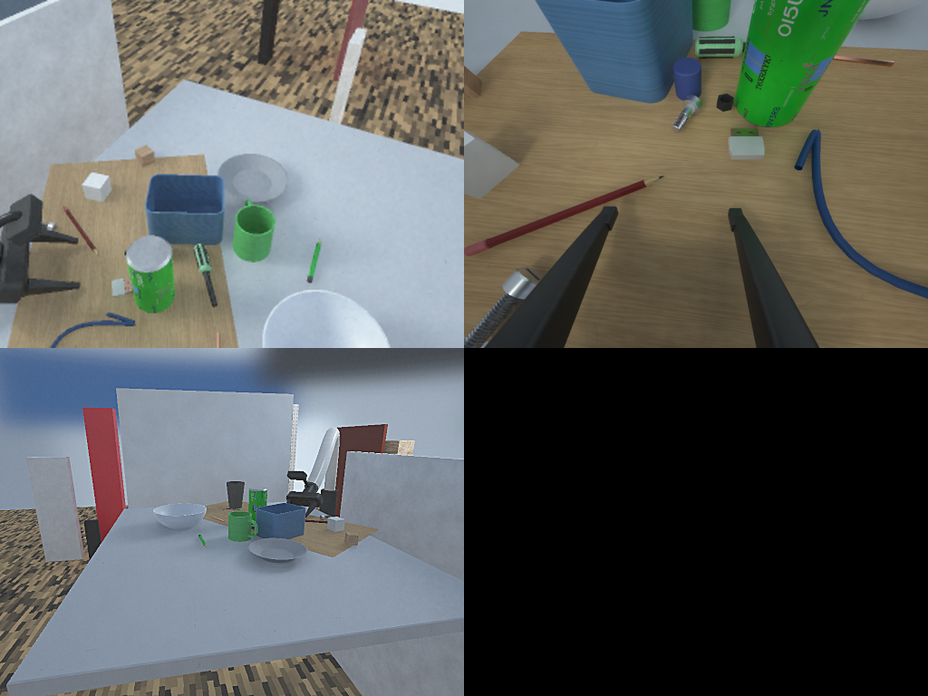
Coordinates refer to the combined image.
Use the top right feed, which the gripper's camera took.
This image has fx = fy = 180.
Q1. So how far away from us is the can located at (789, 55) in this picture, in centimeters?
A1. About 12.0 centimeters

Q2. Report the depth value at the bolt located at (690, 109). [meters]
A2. About 0.179 meters

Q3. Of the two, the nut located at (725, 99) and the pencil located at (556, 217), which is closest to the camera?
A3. The pencil

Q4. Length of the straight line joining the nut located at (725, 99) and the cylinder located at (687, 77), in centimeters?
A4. About 4.6 centimeters

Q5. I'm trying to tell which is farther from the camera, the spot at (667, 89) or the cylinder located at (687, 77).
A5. The spot at (667, 89)

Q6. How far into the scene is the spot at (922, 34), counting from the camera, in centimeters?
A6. About 25.5 centimeters

